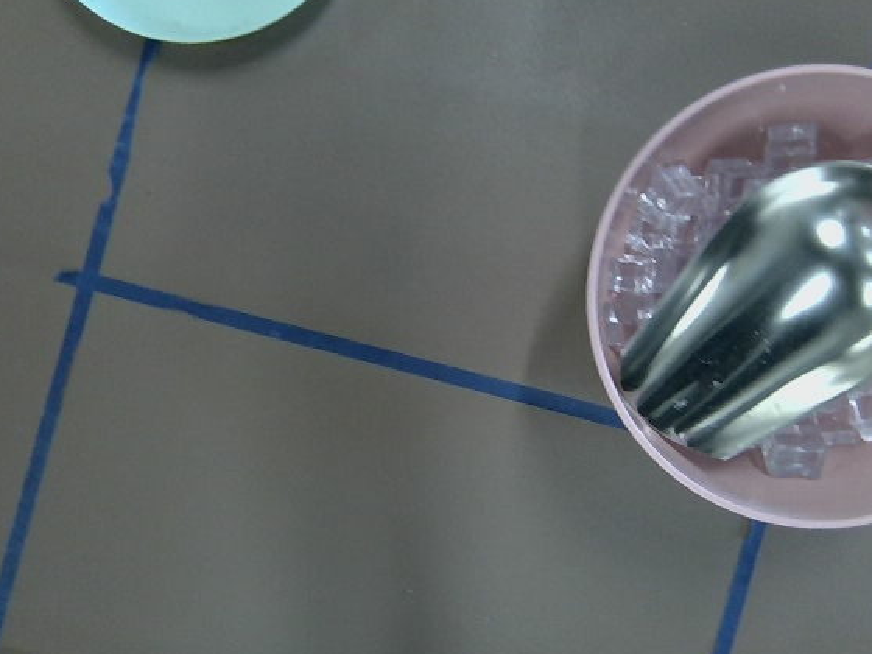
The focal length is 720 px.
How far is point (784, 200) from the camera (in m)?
0.307
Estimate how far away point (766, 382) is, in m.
0.327
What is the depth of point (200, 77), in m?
0.410
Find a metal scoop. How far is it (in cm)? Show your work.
Position in the image: (808, 293)
Opposite edges: (740, 206), (845, 390)
Size in pixels = sqrt((845 - 740)^2 + (390 - 206)^2) = 212 px
Physical size: about 9.6 cm
Depth = focal length * physical size / size in pixels = 720 * 9.6 / 212 = 32.6 cm
